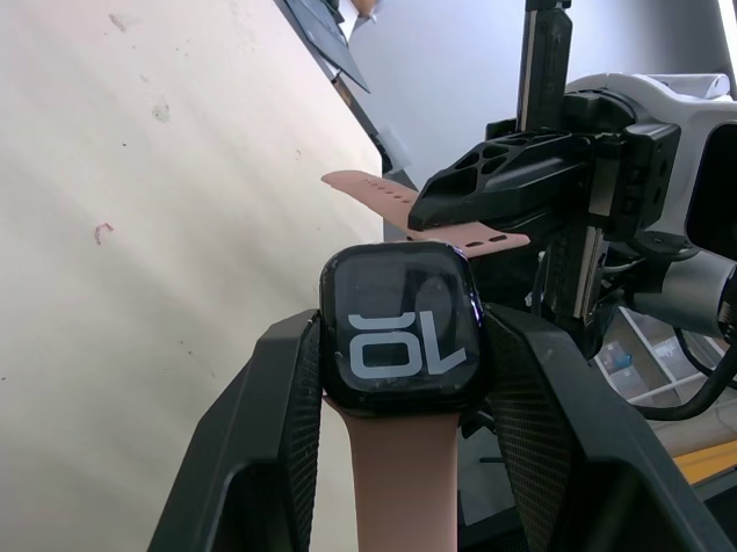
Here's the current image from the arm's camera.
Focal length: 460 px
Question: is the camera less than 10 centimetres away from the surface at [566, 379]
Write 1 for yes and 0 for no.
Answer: 1

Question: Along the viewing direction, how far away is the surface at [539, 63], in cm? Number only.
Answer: 14.0

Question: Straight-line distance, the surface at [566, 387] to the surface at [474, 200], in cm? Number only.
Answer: 6.8

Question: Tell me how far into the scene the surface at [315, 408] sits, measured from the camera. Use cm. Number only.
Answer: 8.4

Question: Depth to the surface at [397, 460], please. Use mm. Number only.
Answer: 92

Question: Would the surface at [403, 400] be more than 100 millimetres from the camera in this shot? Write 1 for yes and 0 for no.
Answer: 0

